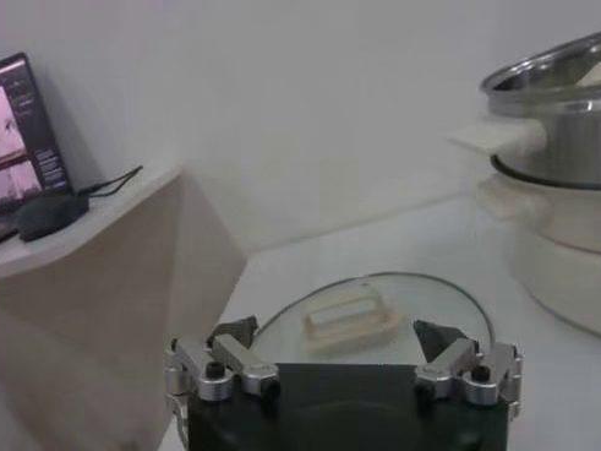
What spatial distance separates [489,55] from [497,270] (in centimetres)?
34.8

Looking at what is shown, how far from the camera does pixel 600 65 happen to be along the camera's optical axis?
15.16 inches

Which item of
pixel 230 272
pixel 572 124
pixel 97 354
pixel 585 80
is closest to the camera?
pixel 572 124

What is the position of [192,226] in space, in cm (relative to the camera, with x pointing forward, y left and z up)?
(79.4, 20.8, -0.1)

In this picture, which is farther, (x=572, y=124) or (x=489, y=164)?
(x=489, y=164)

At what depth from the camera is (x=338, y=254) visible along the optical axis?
0.65m

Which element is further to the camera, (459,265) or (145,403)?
(145,403)

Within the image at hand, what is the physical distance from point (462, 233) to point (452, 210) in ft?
0.28

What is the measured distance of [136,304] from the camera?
0.88 m

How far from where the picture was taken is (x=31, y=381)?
1.00m

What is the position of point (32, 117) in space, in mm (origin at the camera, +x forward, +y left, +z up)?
(716, 463, 187)

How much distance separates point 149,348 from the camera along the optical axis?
3.010 feet

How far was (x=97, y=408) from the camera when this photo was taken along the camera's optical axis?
101.3 centimetres

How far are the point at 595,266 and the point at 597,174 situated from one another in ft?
0.27

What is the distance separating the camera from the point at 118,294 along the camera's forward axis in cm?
87.3

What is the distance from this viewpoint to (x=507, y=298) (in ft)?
1.39

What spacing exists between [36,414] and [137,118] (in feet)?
2.74
